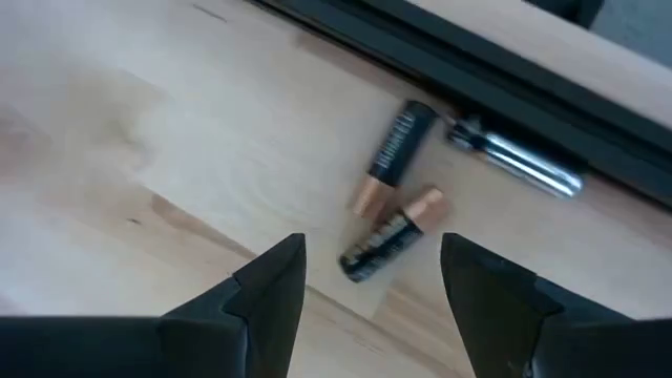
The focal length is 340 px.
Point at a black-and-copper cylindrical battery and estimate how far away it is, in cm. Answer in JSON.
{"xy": [418, 216], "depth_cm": 13.0}
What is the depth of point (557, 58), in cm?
12.1
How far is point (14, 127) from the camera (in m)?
0.160
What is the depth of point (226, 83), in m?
0.144
